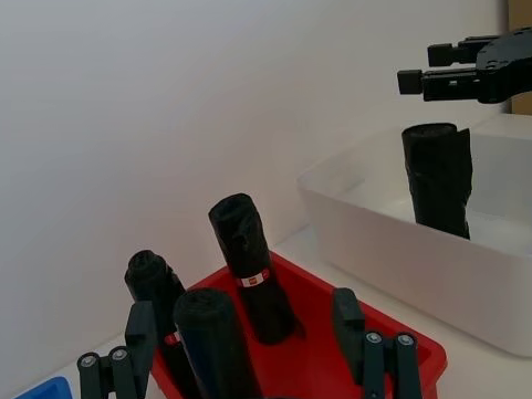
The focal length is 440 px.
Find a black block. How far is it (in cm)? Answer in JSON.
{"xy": [214, 343], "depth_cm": 27.3}
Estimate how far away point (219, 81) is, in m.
0.543
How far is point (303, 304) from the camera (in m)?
0.442
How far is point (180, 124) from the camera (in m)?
0.529
